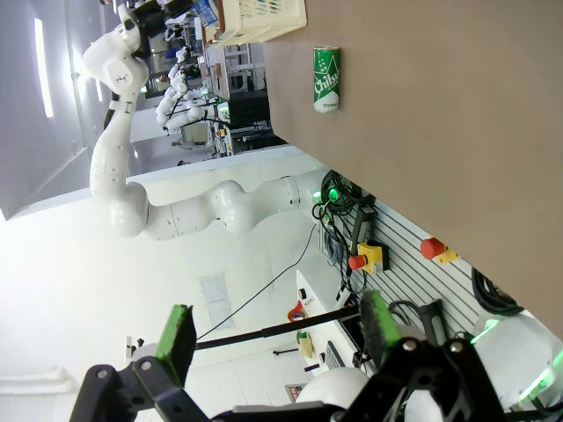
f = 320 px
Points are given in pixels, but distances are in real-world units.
The distance of the spot at pixel <73, 41> from the spot at pixel <154, 149> is about 2.97 m.
In this image, the depth of the spot at pixel <176, 81> is roughly 2.63 m.
The distance from the camera to the spot at pixel <31, 93> comes out to 2.09 m.
The camera depth at the spot at pixel <253, 105> is 2.94 m.
Of the spot at pixel <154, 149> and the spot at pixel <339, 243>, the one farther from the camera is the spot at pixel <154, 149>.
